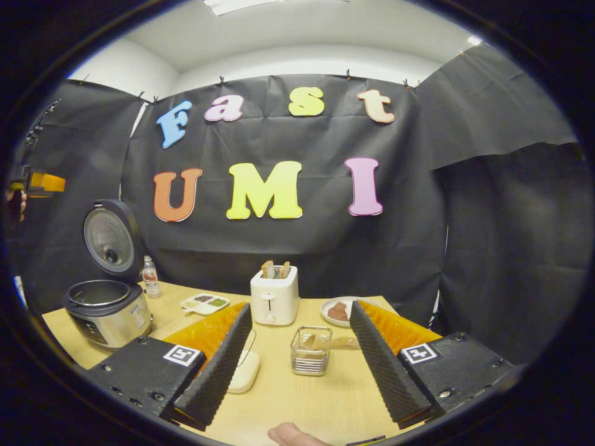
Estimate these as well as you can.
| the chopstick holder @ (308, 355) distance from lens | 12.3 inches. |
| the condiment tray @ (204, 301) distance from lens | 26.1 inches. |
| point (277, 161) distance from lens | 37.3 inches. |
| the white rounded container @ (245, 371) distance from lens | 11.2 inches. |
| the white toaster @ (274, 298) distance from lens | 21.8 inches. |
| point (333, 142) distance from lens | 36.6 inches. |
